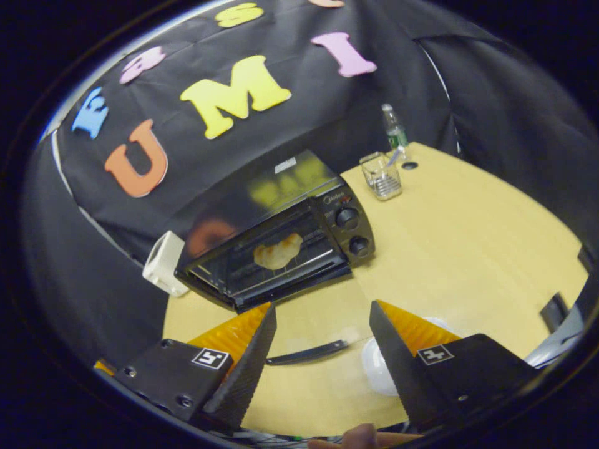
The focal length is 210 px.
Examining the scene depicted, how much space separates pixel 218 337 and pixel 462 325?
305 millimetres

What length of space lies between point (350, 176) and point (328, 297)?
1.498 ft

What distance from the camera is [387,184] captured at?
1.490 feet

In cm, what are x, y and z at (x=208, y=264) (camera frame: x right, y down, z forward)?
(-17.4, 8.5, 34.7)

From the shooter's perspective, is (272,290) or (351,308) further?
(272,290)

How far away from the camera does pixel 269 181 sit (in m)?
0.39

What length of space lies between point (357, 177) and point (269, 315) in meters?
0.58

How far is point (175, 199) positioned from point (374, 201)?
2.488 ft

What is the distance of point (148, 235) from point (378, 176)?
36.62 inches

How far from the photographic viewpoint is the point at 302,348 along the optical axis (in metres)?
0.27

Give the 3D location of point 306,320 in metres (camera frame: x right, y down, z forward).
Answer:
(0.008, 0.192, 0.319)

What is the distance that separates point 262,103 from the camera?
23.93 inches

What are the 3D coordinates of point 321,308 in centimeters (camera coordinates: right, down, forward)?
(3.6, 16.9, 32.4)

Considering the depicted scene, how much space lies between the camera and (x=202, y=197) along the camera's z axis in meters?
0.75

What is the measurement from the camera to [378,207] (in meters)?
0.46

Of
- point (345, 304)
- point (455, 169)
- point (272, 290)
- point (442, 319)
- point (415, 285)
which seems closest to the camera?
point (442, 319)

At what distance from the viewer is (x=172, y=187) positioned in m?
0.70

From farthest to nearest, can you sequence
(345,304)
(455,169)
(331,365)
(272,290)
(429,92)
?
(429,92), (455,169), (272,290), (345,304), (331,365)

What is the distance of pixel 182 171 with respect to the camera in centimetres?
68.3

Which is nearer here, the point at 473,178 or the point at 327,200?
the point at 327,200

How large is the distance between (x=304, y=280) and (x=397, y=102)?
86.5 cm

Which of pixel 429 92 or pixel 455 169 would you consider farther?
pixel 429 92

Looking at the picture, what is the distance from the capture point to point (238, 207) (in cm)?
34.8
